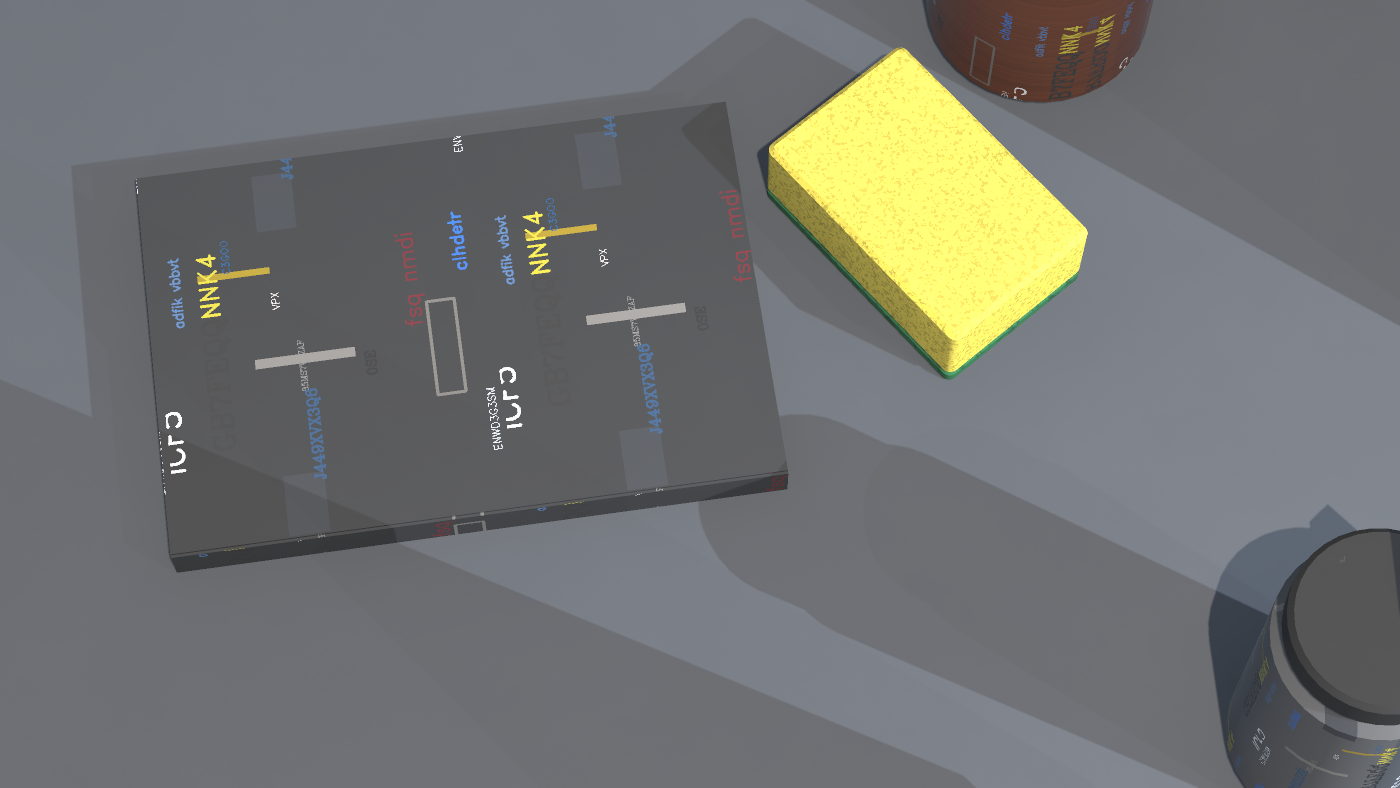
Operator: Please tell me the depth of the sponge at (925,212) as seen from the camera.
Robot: 125 centimeters
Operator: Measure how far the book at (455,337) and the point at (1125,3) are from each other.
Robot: 27 centimeters
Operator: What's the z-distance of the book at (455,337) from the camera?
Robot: 126 centimeters
